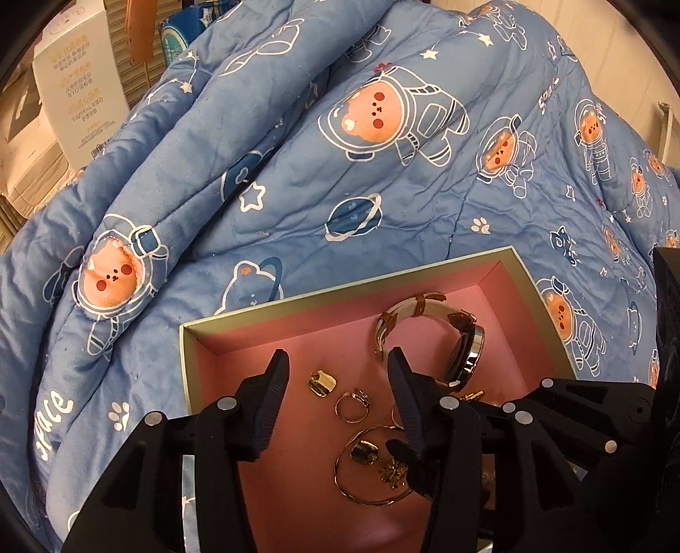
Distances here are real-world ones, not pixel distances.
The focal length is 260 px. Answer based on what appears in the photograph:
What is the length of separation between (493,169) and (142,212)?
290 millimetres

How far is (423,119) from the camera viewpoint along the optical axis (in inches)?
5.76

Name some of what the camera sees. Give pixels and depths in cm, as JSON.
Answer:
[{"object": "box", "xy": [298, 302], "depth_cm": 11.6}]

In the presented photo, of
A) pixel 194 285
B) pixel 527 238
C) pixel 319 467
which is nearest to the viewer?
pixel 319 467

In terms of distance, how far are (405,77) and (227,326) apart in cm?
19.0

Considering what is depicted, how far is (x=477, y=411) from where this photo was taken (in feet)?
0.242

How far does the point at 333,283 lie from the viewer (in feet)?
0.556

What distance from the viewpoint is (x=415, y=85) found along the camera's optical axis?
0.436ft

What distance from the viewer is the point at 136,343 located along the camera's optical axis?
0.420 feet

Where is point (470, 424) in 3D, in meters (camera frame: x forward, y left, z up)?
(0.062, -0.039, -0.041)

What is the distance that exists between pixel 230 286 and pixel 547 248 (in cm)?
30.1

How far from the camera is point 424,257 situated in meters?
0.190

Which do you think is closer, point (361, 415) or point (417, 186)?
point (361, 415)

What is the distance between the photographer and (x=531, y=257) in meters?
0.203

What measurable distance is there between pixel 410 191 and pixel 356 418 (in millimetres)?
169

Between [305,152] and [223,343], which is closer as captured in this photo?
[223,343]

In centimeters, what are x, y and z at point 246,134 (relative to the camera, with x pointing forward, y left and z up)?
(13.0, 5.6, 9.1)

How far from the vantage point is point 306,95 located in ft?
0.528
